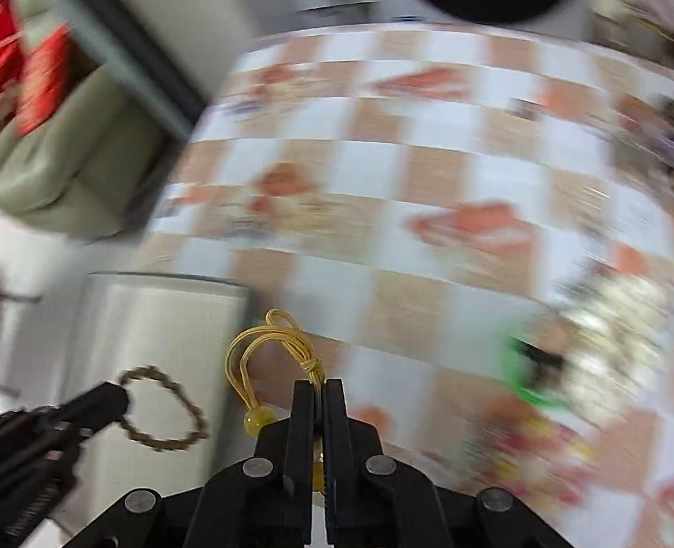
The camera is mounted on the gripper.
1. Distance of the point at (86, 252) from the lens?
About 126.1 centimetres.
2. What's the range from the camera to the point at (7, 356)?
Its depth is about 124.2 centimetres.
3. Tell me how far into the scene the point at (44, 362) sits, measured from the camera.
113.9 centimetres.
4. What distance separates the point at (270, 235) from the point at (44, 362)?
139.9 centimetres
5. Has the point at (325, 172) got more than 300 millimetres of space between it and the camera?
Yes.
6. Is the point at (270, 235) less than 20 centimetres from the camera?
No.
